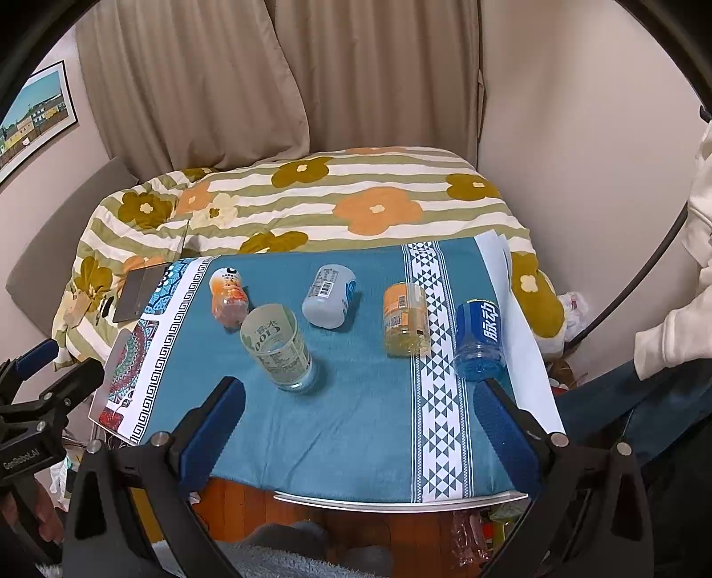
nearest pick (the point at (369, 464), the point at (414, 176)) = The point at (369, 464).
Euclidean the point at (315, 133)–the point at (332, 107) = 17.5 cm.
the point at (374, 339) ↔ the point at (369, 464) distance = 16.9 cm.
the point at (362, 171)-to-point at (315, 133) depth gap = 22.2 cm.
front-most of the point at (374, 339), the point at (377, 241) = The point at (374, 339).
depth at the point at (332, 107) = 114.8 cm.
distance from the point at (414, 176) to the point at (362, 171) = 21.7 cm.
